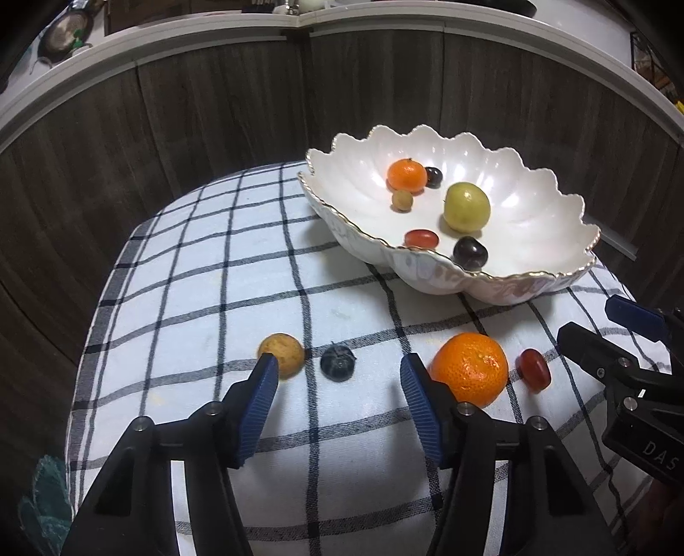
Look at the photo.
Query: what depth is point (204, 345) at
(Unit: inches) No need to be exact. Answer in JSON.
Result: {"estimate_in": 7}
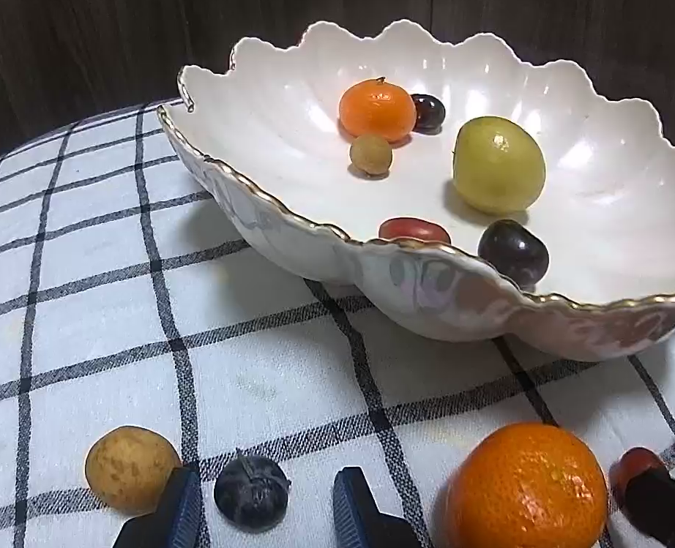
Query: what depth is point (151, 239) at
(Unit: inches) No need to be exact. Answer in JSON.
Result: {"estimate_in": 8}
